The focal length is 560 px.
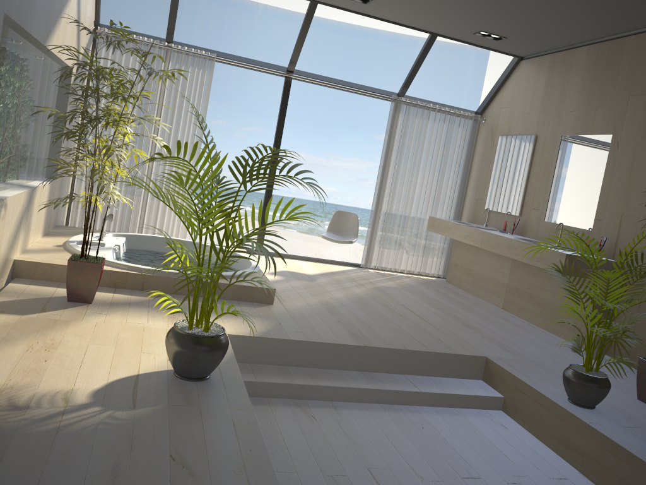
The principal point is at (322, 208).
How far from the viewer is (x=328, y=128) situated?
55.1ft

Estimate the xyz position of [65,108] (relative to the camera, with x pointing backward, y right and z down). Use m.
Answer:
(-4.85, -2.23, -0.87)

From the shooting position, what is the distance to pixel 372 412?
3.28 metres

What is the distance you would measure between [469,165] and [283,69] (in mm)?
2565

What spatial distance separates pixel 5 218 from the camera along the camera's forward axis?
336 centimetres

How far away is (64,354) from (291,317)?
1703 millimetres

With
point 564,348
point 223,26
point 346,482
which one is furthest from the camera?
point 223,26

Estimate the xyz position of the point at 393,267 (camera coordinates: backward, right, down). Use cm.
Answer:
(-683, 87, 71)

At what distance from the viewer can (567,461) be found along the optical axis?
309 cm

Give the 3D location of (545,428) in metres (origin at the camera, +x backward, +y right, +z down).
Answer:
(-3.28, 1.31, 1.29)

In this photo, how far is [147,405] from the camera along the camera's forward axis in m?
2.30

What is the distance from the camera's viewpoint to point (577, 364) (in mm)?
3353

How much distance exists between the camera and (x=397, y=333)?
13.5 feet

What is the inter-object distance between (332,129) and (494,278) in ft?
37.3

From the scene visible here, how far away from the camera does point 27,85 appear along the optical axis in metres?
3.57

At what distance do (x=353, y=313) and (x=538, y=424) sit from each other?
161cm

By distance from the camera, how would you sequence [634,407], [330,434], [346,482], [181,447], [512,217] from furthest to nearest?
[512,217] → [634,407] → [330,434] → [346,482] → [181,447]

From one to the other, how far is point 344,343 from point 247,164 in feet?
4.95

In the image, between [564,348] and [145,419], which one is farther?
[564,348]

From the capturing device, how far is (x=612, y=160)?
487 cm

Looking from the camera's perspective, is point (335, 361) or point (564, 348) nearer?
point (335, 361)

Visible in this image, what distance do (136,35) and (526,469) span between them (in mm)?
5259

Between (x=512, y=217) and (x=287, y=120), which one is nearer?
(x=512, y=217)
